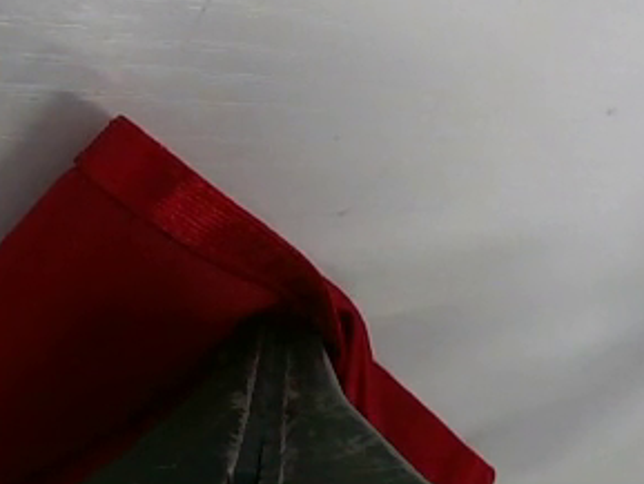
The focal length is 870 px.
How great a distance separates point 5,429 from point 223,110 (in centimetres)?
5.6

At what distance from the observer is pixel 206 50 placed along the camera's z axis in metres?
0.118

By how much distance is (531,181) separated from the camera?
0.179 m

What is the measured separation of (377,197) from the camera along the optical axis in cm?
15.4

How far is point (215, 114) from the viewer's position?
12.5 cm

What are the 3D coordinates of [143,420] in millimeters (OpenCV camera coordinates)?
(-29, 29, 139)

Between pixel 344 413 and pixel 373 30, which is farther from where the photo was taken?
pixel 373 30

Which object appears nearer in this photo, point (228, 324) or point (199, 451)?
point (199, 451)

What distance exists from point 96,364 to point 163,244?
0.021 metres

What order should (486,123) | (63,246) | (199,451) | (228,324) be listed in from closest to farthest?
1. (199,451)
2. (63,246)
3. (228,324)
4. (486,123)

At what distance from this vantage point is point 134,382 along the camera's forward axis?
0.442ft

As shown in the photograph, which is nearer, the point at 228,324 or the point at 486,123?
the point at 228,324

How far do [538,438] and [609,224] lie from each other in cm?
7.2

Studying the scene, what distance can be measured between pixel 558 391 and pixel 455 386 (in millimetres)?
48

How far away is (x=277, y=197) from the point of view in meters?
0.140

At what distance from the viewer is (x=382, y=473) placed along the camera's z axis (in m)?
0.083

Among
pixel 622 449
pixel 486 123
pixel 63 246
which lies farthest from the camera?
pixel 622 449

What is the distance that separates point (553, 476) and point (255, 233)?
0.174 meters

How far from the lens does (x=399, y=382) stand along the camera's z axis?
18.9 centimetres

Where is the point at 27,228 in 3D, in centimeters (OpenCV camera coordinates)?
(-3.9, -0.2, 11.4)

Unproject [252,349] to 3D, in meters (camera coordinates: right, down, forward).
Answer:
(-0.010, 0.016, 0.127)

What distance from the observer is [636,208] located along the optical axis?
0.694 feet

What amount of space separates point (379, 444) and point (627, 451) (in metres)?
0.232
